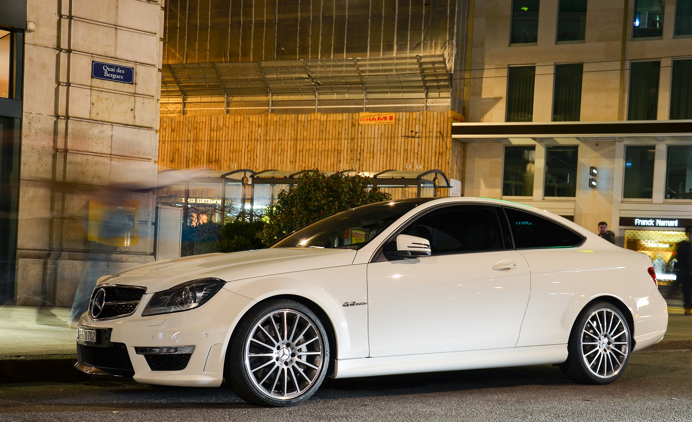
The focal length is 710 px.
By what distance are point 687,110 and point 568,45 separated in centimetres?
494

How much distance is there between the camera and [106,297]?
5.08 meters

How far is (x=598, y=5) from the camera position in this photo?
26938 millimetres

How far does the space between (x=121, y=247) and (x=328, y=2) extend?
1893 cm

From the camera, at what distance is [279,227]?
13.1m

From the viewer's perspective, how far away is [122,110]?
37.7 ft

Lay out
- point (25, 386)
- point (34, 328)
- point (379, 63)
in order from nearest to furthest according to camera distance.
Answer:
point (25, 386) < point (34, 328) < point (379, 63)

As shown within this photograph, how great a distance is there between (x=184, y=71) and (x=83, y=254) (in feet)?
63.6

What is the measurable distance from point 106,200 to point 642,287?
8555mm

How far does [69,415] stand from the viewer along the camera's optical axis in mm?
4406

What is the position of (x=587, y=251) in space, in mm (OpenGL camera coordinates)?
(2157, -359, -6320)

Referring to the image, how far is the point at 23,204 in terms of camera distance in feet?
35.9

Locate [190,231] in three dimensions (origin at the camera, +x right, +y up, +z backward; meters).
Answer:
(-3.73, -0.50, -16.98)

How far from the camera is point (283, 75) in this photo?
28328 millimetres

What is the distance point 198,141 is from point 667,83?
1823cm

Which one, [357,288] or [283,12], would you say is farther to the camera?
[283,12]

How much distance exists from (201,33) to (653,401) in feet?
88.7

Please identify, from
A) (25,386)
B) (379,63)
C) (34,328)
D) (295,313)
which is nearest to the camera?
(295,313)

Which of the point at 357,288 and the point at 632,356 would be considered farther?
the point at 632,356

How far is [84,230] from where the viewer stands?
37.0 ft

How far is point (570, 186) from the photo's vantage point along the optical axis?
26984 millimetres

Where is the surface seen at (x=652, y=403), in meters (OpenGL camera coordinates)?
(2.33, -1.46, -5.38)
